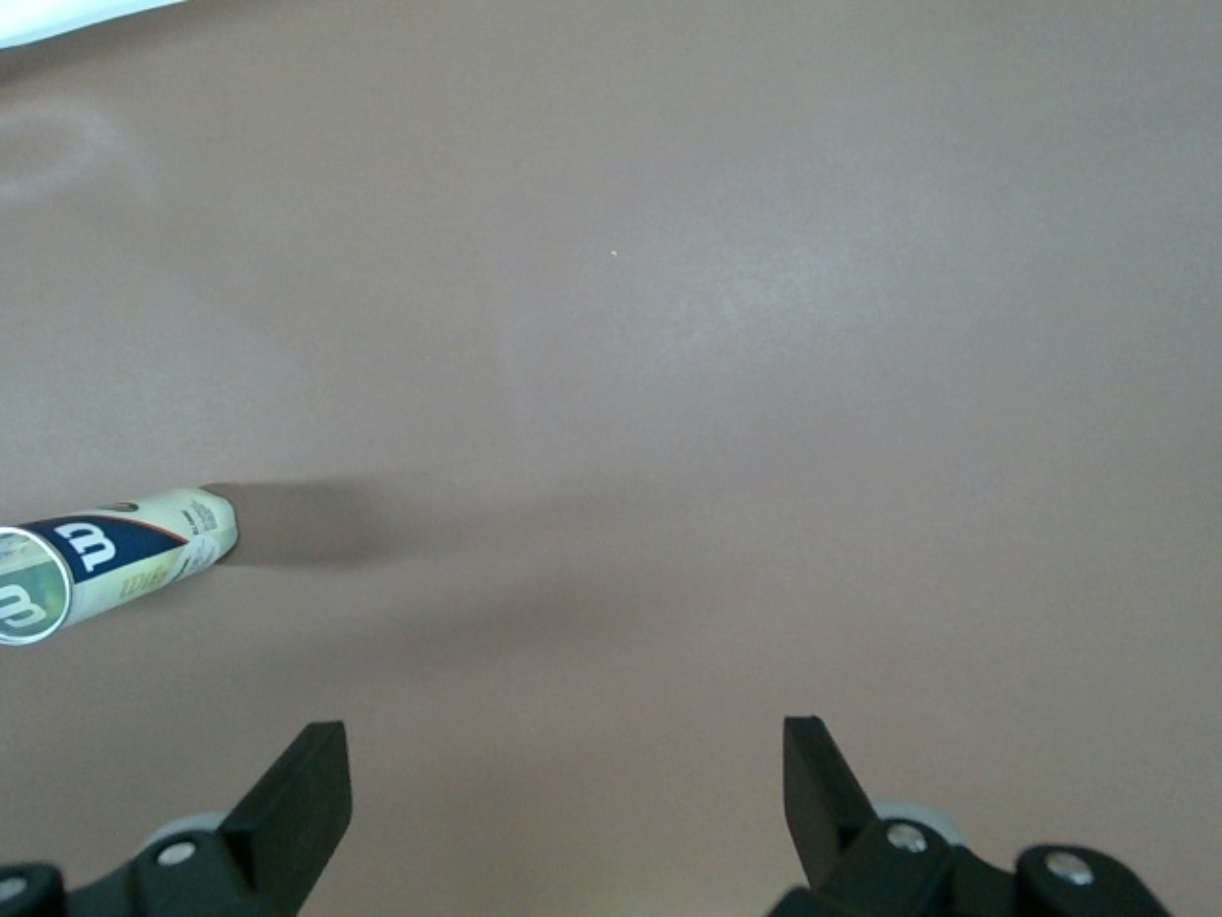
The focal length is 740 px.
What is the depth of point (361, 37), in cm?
60.9
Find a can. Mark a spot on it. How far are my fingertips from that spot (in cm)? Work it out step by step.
Where the fingertips would meet: at (566, 730), depth ≈ 16.4 cm
Can: at (79, 564), depth ≈ 47.8 cm
Forward = object depth − fingertip depth = 47.8 − 16.4 = 31.4 cm
Right of the fingertips ≈ -33.9 cm
Down from the fingertips ≈ 0.8 cm
Straight-line distance = √(forward² + right² + down²) = √(31.4² + (-33.9)² + 0.8²) = 46.2 cm
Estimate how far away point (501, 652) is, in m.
0.665
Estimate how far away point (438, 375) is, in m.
0.640
